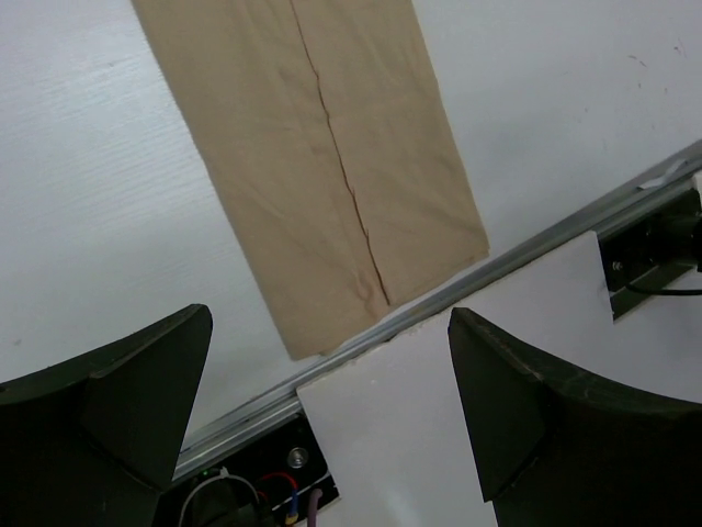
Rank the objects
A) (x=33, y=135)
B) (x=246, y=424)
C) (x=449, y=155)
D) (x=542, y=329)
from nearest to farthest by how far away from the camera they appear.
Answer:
(x=33, y=135) < (x=246, y=424) < (x=449, y=155) < (x=542, y=329)

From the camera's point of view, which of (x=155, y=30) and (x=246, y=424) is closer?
(x=155, y=30)

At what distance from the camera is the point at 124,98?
0.325 meters

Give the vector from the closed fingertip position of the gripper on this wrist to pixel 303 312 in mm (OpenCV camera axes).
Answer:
(-31, 24, 244)

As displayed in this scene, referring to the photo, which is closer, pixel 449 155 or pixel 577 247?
pixel 449 155

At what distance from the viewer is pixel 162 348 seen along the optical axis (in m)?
0.114

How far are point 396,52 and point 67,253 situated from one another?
0.333 metres

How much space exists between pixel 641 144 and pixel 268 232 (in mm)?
496

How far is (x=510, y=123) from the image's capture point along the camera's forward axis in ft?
1.524

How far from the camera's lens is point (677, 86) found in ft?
1.841

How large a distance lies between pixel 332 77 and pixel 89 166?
0.214 meters

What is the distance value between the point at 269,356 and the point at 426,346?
16.2 cm

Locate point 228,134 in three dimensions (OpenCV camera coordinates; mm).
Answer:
(-94, -110, 355)

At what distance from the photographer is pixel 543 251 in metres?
0.502

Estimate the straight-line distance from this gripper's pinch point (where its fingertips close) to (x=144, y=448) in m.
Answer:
0.068

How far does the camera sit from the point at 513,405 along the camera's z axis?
0.304 feet

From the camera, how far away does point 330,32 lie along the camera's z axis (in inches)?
14.92

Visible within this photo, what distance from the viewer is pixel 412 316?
443 mm

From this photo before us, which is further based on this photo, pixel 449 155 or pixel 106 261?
pixel 449 155

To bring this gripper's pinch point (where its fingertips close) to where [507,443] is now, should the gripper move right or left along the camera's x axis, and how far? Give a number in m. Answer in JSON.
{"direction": "right", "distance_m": 0.043}

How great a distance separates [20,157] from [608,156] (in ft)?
1.980

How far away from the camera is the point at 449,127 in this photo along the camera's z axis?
43.5cm

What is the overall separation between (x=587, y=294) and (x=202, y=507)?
48.2 cm

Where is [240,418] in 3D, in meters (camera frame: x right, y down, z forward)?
(-0.091, 0.135, 0.385)

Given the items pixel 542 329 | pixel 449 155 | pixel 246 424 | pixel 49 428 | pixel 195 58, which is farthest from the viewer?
pixel 542 329

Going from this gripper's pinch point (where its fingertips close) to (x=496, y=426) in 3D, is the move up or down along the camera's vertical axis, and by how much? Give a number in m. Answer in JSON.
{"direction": "down", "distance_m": 0.022}

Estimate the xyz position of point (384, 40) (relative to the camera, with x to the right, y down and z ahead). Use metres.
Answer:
(0.039, -0.212, 0.399)
